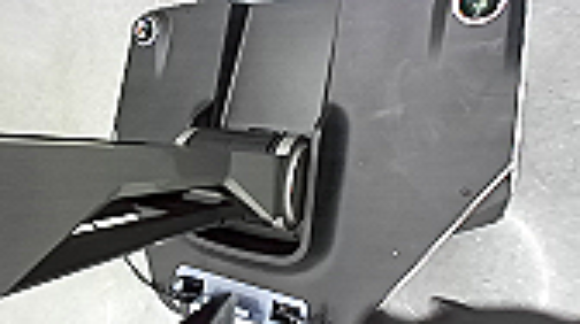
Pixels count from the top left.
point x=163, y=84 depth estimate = 56.1 cm
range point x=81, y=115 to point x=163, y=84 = 68.4 cm
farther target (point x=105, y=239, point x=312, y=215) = point x=312, y=215
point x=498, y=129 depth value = 35.5 cm
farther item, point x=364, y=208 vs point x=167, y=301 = point x=167, y=301
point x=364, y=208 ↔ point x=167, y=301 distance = 34.8 cm
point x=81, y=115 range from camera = 105.1 cm
